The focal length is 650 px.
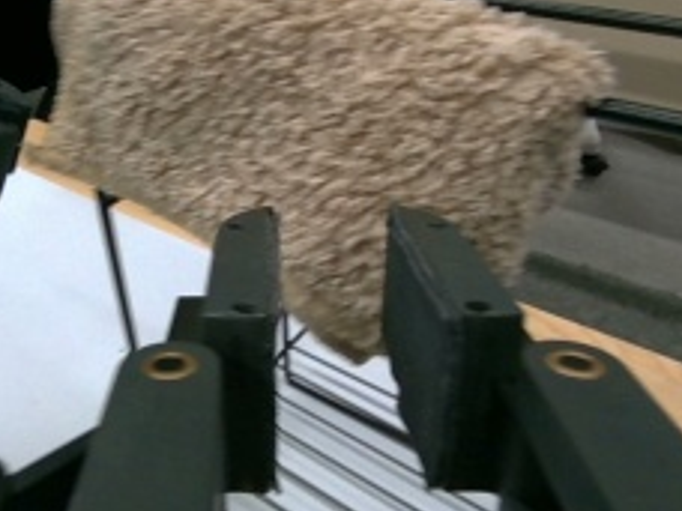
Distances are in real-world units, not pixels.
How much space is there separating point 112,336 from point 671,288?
131.5 cm

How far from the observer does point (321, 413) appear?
1.283ft

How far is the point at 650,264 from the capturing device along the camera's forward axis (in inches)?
59.16

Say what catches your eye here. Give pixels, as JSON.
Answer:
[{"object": "towel", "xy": [315, 103]}]

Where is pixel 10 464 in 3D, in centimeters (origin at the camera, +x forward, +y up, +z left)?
(35.1, -11.7, 18.4)

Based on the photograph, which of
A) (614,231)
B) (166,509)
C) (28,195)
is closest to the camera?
(166,509)

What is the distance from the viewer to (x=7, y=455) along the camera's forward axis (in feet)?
1.17

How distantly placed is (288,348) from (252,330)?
1.167 ft

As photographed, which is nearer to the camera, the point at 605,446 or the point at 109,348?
the point at 605,446

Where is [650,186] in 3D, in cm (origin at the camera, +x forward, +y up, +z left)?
(174.5, 18.0, -78.7)

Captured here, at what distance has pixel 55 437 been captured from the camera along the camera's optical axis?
14.43 inches

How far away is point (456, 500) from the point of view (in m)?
0.35

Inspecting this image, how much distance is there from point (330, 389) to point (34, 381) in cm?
18.6

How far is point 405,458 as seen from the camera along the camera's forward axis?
0.37 m

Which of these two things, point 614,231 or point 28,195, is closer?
point 28,195

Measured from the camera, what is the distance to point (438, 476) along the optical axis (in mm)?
84

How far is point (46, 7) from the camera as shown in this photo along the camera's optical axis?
4.994ft

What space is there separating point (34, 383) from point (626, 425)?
40.3 centimetres
